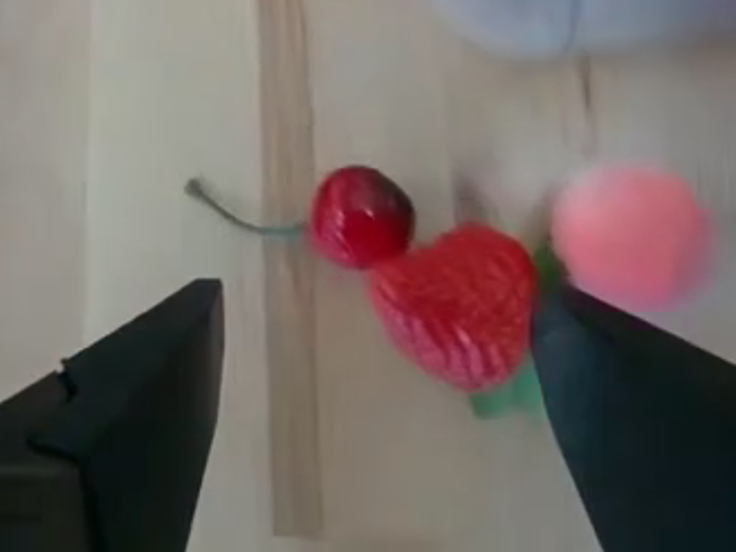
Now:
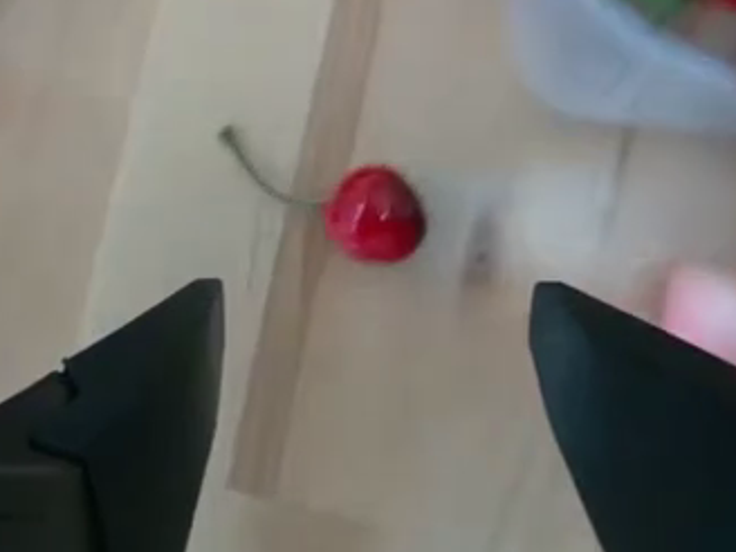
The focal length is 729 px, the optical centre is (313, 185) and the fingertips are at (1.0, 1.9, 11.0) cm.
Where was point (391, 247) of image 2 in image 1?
[386, 244]
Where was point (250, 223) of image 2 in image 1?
[232, 263]
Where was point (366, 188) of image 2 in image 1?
[341, 193]
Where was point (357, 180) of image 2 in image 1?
[330, 188]
